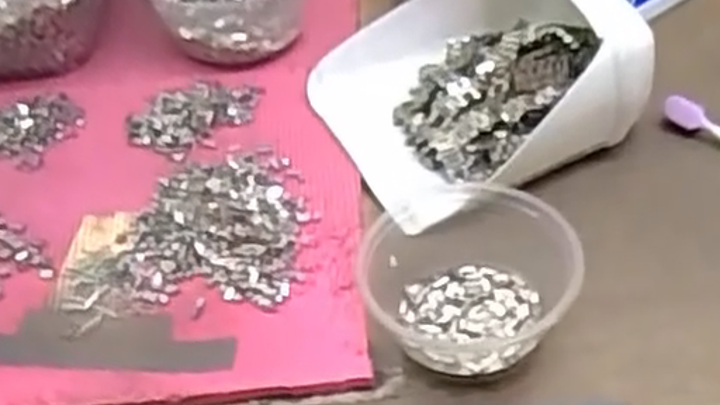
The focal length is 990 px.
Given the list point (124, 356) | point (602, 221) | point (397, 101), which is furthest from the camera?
point (397, 101)

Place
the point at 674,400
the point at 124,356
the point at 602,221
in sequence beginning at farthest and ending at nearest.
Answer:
1. the point at 602,221
2. the point at 124,356
3. the point at 674,400

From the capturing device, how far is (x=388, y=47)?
2.135 ft

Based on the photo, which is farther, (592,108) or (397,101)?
(397,101)

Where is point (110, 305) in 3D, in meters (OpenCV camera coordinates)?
(-0.129, 0.054, 0.528)

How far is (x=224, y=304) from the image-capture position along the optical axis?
1.710 feet

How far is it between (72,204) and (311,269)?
0.495 feet

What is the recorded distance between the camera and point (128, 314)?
1.725 feet

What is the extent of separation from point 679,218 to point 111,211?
1.063 ft

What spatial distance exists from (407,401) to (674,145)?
24.7 centimetres

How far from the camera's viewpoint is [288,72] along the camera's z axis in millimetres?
661

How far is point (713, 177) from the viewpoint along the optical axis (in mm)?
569

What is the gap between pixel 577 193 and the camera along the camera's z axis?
585 millimetres

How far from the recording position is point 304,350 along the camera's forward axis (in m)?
0.490

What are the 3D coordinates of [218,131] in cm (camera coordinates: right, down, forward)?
(-8.5, -4.3, 62.3)

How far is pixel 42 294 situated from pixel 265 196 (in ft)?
0.419

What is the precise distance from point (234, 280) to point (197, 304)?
2.2 cm

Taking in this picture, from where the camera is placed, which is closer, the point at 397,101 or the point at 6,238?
the point at 6,238

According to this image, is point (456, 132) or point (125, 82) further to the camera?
point (125, 82)

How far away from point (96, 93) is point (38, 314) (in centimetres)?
17.6

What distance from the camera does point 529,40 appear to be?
2.032 ft

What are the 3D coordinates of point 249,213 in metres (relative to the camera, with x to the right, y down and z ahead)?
(-0.060, 0.006, 0.558)

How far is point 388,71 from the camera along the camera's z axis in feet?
2.101
